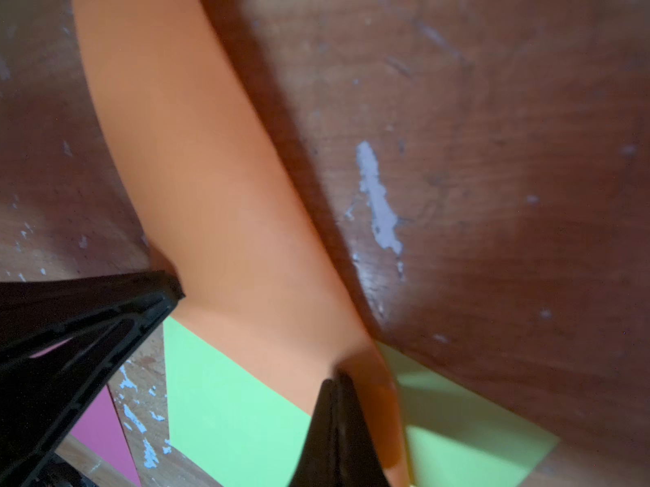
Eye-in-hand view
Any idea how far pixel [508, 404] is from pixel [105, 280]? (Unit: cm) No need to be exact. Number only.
14
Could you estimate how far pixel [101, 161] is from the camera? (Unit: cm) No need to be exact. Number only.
12
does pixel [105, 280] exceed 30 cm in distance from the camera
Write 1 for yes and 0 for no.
0
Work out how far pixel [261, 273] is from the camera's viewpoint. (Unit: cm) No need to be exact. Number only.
9
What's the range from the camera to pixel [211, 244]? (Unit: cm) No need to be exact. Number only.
10
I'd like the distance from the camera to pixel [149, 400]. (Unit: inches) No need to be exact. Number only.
7
